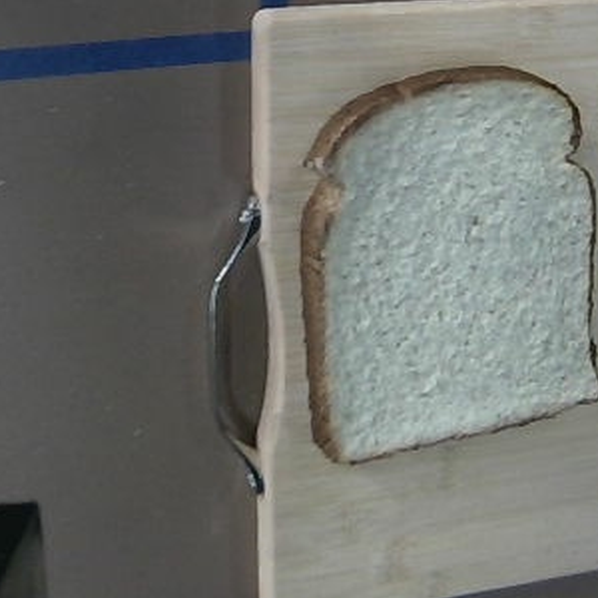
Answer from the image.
the bread at pixel (451, 208) aperture needed (cm): 10
the bread at pixel (451, 208) depth (cm): 31
